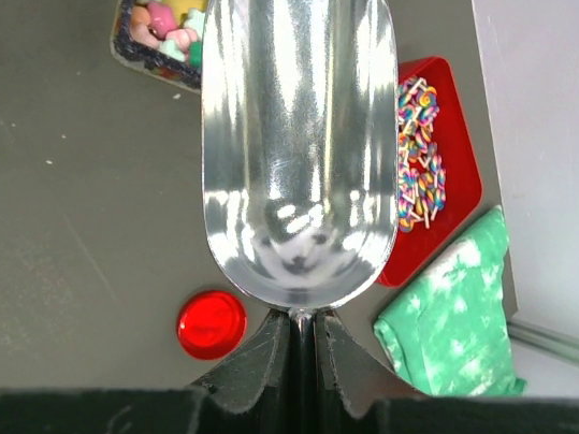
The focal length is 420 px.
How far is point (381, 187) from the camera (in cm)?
12.6
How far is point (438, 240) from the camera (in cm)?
48.8
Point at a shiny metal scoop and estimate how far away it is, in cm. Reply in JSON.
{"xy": [301, 71], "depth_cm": 11.7}
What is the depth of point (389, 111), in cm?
12.4
